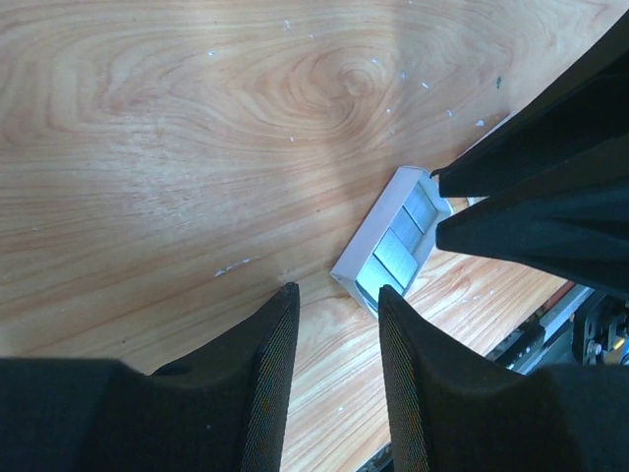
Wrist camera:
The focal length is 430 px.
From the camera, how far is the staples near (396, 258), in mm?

Approximately 166 millimetres

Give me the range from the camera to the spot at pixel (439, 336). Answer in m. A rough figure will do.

Approximately 0.10 metres

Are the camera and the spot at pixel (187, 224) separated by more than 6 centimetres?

Yes

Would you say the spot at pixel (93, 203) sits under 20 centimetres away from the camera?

Yes

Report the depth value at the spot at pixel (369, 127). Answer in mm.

Approximately 163 millimetres

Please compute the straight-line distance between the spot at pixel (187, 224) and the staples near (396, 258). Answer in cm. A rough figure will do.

Approximately 8 centimetres

